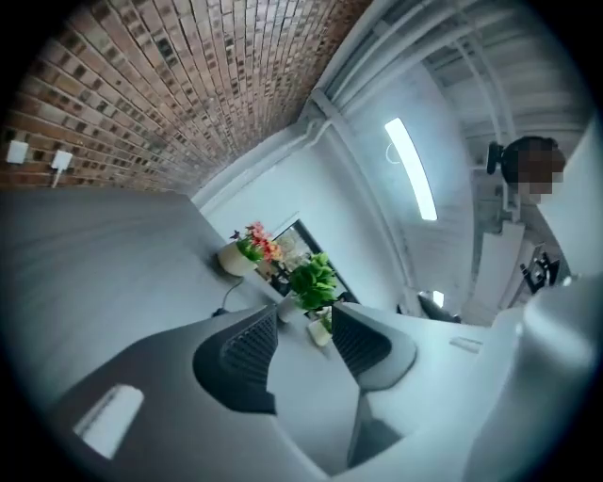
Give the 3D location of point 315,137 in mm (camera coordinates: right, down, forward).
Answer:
(182, -1522, 1898)

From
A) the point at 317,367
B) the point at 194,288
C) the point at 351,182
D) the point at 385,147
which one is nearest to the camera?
the point at 194,288

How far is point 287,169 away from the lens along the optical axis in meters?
2.14

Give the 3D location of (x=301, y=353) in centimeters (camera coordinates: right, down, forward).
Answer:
(-0.8, 41.8, 43.1)

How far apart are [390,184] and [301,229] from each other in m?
1.76

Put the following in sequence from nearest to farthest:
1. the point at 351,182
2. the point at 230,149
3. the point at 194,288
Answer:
1. the point at 194,288
2. the point at 230,149
3. the point at 351,182

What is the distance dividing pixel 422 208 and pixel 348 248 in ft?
5.26

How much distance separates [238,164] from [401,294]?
5.37 meters

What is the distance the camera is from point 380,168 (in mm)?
2102

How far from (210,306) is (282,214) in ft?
6.90

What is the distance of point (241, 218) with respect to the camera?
6.917 ft

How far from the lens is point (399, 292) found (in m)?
3.73

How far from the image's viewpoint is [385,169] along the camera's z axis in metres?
2.03

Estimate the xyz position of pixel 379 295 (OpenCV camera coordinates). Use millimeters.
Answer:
(2076, 1568, 3470)

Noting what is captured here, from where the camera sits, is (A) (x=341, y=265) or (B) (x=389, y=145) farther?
(A) (x=341, y=265)

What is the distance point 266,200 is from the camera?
2.16m

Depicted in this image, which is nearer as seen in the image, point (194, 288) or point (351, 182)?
point (194, 288)

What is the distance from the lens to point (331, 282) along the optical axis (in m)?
0.57

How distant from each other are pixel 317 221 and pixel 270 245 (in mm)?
2096

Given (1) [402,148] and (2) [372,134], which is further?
(2) [372,134]

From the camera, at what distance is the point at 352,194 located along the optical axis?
100.98 inches

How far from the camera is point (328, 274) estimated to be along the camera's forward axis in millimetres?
568

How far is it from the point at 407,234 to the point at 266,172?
2816 mm
